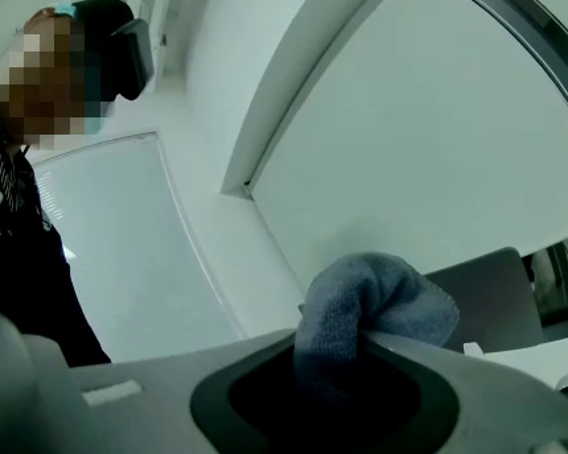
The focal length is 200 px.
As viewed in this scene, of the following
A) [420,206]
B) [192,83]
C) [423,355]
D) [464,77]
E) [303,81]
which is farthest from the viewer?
[192,83]

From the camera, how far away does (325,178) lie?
0.717 m

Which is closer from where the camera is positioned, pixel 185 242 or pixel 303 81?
pixel 303 81

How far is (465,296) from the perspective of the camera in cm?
26.2

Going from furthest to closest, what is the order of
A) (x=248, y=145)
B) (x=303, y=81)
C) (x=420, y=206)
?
(x=248, y=145) > (x=303, y=81) > (x=420, y=206)

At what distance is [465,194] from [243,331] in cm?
107.4

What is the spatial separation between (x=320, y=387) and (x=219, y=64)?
1220 mm

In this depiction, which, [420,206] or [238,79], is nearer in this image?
[420,206]

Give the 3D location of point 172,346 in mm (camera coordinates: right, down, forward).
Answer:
(-549, 548, 838)

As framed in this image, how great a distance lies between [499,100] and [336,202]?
0.577 meters

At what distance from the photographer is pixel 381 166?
52.4cm

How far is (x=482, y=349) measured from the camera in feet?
0.807

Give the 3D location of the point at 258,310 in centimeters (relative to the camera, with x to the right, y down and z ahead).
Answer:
(-14.5, 43.3, 101.2)

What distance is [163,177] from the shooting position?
3.787ft

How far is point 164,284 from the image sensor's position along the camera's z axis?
3.092 ft

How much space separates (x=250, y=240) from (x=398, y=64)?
103.9cm

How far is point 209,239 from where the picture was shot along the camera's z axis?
109.3 cm

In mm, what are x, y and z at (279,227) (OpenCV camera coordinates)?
(-26, 3, 1078)

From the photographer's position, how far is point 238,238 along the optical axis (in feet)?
3.745

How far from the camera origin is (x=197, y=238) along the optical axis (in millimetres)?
1074

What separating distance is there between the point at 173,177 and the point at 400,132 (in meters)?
1.198

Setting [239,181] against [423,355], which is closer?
[423,355]

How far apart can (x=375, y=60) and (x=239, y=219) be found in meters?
1.004
